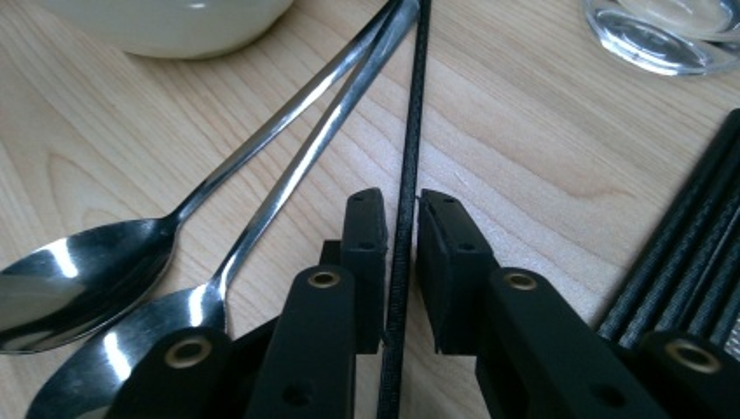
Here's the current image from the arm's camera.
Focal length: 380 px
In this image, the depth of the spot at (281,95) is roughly 0.14 metres.
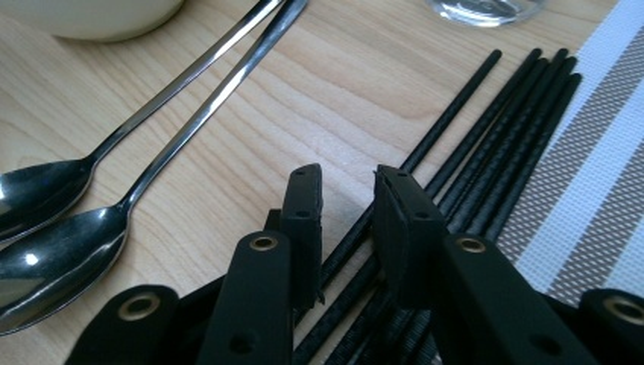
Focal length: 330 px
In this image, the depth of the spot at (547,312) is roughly 0.05 metres.
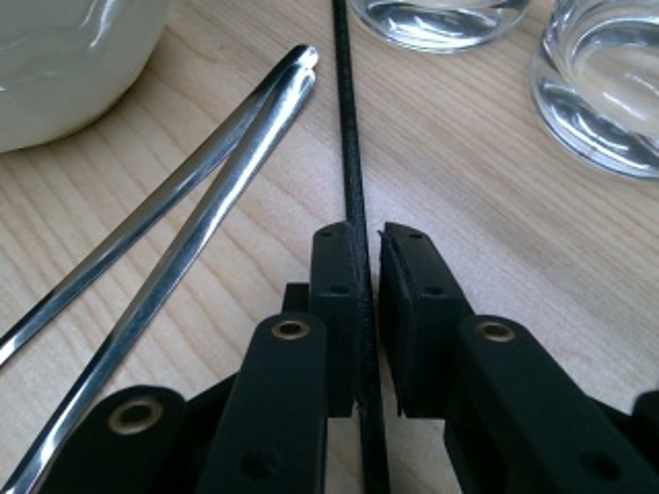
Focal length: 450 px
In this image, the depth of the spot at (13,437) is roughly 0.10 metres.
